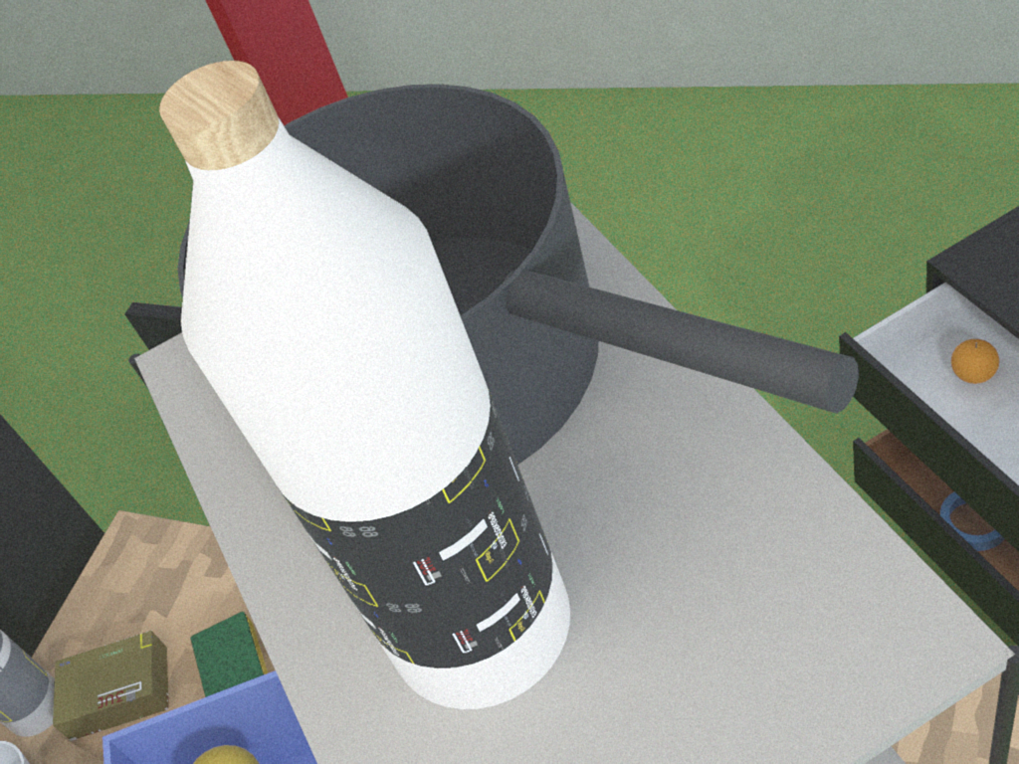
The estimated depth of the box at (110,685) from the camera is 1.45 m.
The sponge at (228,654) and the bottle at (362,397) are 1.15 m apart.
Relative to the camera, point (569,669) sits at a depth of 0.56 m.
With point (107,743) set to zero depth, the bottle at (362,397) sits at -0.86 m.
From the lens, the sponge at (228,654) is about 1.46 m away.
